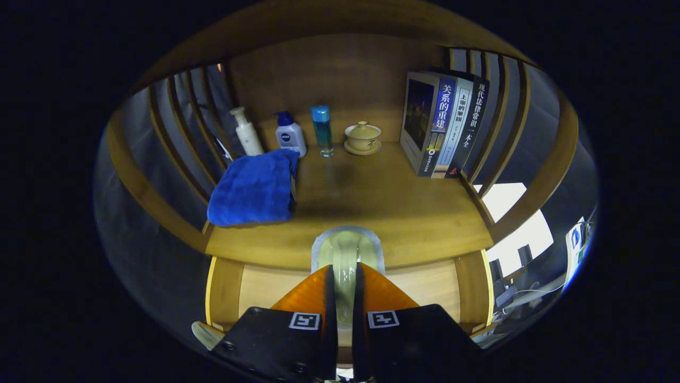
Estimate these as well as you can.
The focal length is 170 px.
Q: quick check: the pale green spoon at (346,252) or pixel (377,195) closer to cam?
[A] pixel (377,195)
[B] the pale green spoon at (346,252)
A: B
Q: Depth of pixel (440,259) from the viewer?
[A] 32.1 in
[B] 17.0 in
[C] 9.0 in
A: C
Q: What distance separates pixel (255,289) from the camera?
[A] 5.5 in
[B] 8.1 in
[C] 3.7 in
[D] 12.0 in
A: D
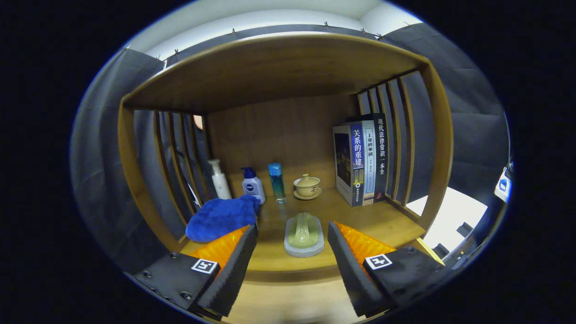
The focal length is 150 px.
Q: quick check: pixel (348,268) or the blue cloth at (221,216) closer to cam?
[A] the blue cloth at (221,216)
[B] pixel (348,268)
A: B
Q: Depth of the counter at (352,216) from the viewer?
[A] 13.2 in
[B] 27.8 in
A: A
Q: What distance separates pixel (272,260) from the camera?
[A] 23.4 in
[B] 14.5 in
[C] 9.0 in
A: C
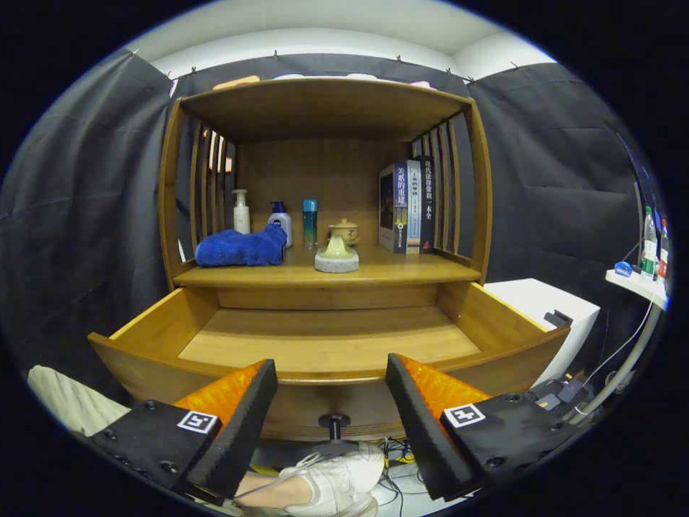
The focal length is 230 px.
Q: quick check: the white pump bottle at (240,212) or the blue towel at (241,248) closer to cam?
[A] the blue towel
[B] the white pump bottle
A: A
Q: Depth of the countertop at (395,271) from the viewer?
[A] 27.9 in
[B] 8.4 in
[C] 15.3 in
A: C
Q: What distance separates pixel (420,225) from the camera?
[A] 12.2 in
[B] 21.3 in
A: B
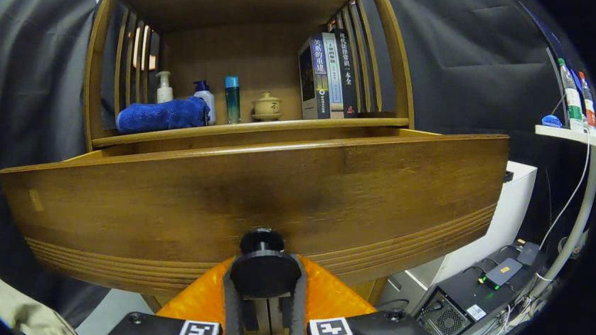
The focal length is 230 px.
Q: quick check: the countertop at (247,128) or pixel (220,59) closer to cam?
[A] the countertop at (247,128)
[B] pixel (220,59)
A: A
Q: Depth of the cabinet at (247,44) from the viewer?
[A] 23.9 in
[B] 50.6 in
[C] 226.4 in
[D] 107.1 in
A: A
Q: What distance separates the blue towel at (161,115) from the camera?
[A] 13.7 in
[B] 23.3 in
A: A
